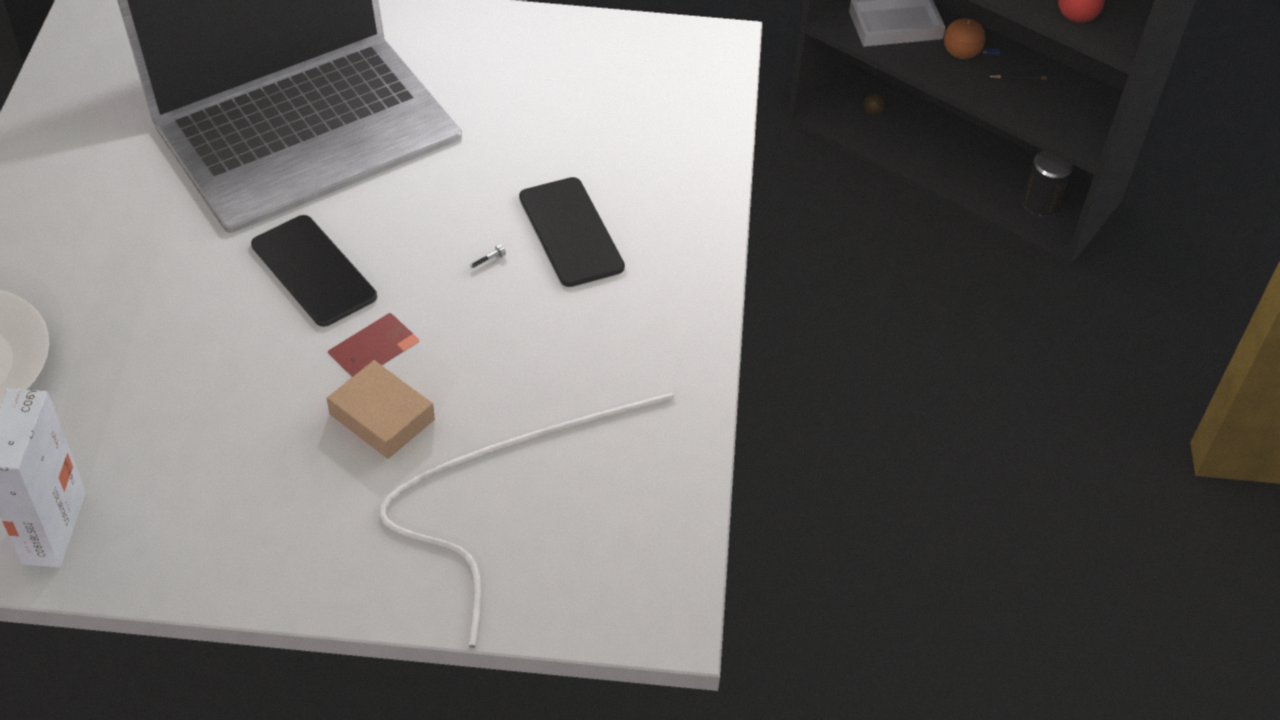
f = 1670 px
> If you stretched a string from the laptop seen at (279, 98) straight to the card seen at (373, 344), how long would it be? Use a full sentence.
A string stretched from the laptop seen at (279, 98) to the card seen at (373, 344) would measure 1.3 ft.
> What is the depth value of the card seen at (373, 344)? Use a full sentence.
The z-distance from the camera to the card seen at (373, 344) is 6.0 ft.
> How far off is the box seen at (381, 409) from whoever took this picture? Use a full sentence.
Looking through the camera, the box seen at (381, 409) is about 5.7 ft away.
> How far do you reckon the box seen at (381, 409) is from the phone seen at (314, 270)? Use a full sentence.
Taking depth into account, the box seen at (381, 409) and the phone seen at (314, 270) are 0.8 ft apart.
> Does the laptop seen at (279, 98) fall at a range of less than 20 ft from the camera?
yep
> distance from camera to the phone seen at (314, 270)? Use a full sentence.
The estimated depth of the phone seen at (314, 270) from the camera is 6.1 ft.
> Say whether point (35, 475) sits closer to the lens than point (1276, 465) does.
yep
> How far off is point (390, 133) from whoever took this picture? Use a full sentence.
In camera coordinates, point (390, 133) has a depth of 6.6 ft.
